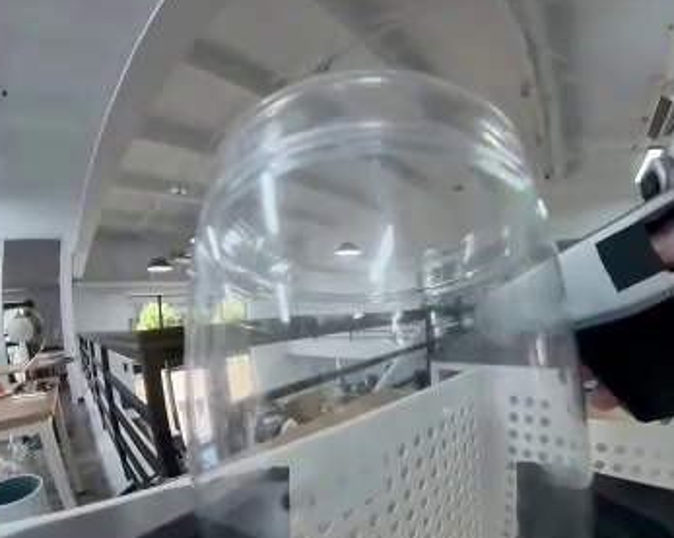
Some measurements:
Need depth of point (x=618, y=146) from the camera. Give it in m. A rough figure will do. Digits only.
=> 3.3
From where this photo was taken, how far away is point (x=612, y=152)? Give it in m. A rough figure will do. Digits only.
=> 3.5
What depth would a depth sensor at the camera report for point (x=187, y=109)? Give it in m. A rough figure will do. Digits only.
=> 3.7
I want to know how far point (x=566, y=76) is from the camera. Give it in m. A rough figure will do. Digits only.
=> 2.4
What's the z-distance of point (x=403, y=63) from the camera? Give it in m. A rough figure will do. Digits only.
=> 2.8
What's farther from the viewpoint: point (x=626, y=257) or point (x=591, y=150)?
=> point (x=591, y=150)
